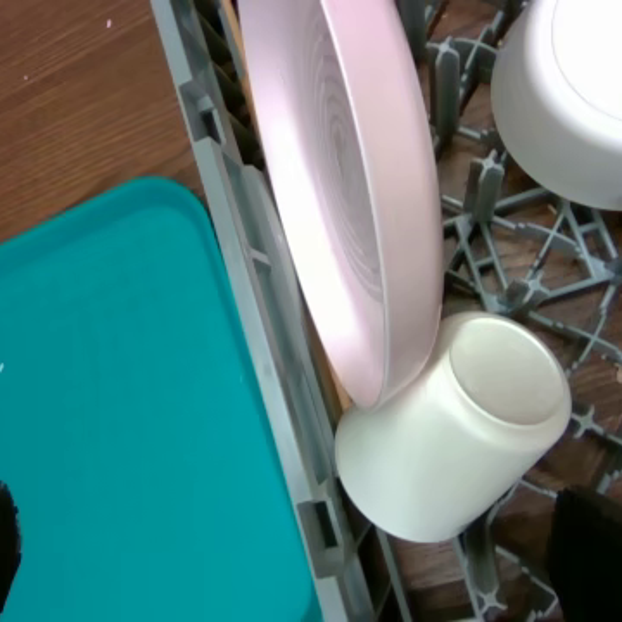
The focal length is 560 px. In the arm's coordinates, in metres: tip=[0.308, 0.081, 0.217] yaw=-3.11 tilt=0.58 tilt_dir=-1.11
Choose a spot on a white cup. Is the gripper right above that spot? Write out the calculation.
White cup: at (437, 450)
Going straight down, the gripper lands at: (368, 428)
Error right in the picture ≈ 0.025 m
Error up in the picture ≈ -0.006 m
Picture right, in the arm's axes = (cos(yaw), sin(yaw)) = (cos(-3.11), sin(-3.11)) = (-1.000, -0.032)
Picture up, in the arm's axes = (-sin(yaw), cos(yaw)) = (0.032, -1.000)
Move = error right * picture right + error up * picture up = 0.025 * (-1.000, -0.032) + (-0.006) * (0.032, -1.000) = (-0.025, 0.005) m
Target = tip + move = (0.308, 0.081) + (-0.025, 0.005) = (0.283, 0.086) m
Distance to move = sqrt((-0.025)^2 + 0.005^2) = 0.025 m
Lined up (within 0.02 m)? 0.025 >= 0.02, so no
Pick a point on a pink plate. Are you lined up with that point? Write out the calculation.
Pink plate: at (339, 170)
Going straight down, the gripper lands at: (368, 428)
Error right in the picture ≈ -0.014 m
Error up in the picture ≈ 0.107 m
Picture right, in the arm's axes = (cos(yaw), sin(yaw)) = (cos(-3.11), sin(-3.11)) = (-1.000, -0.032)
Picture up, in the arm's axes = (-sin(yaw), cos(yaw)) = (0.032, -1.000)
Move = error right * picture right + error up * picture up = -0.014 * (-1.000, -0.032) + 0.107 * (0.032, -1.000) = (0.017, -0.107) m
Target = tip + move = (0.308, 0.081) + (0.017, -0.107) = (0.325, -0.026) m
Distance to move = sqrt(0.017^2 + (-0.107)^2) = 0.108 m
Lined up (within 0.02 m)? 0.108 >= 0.02, so no
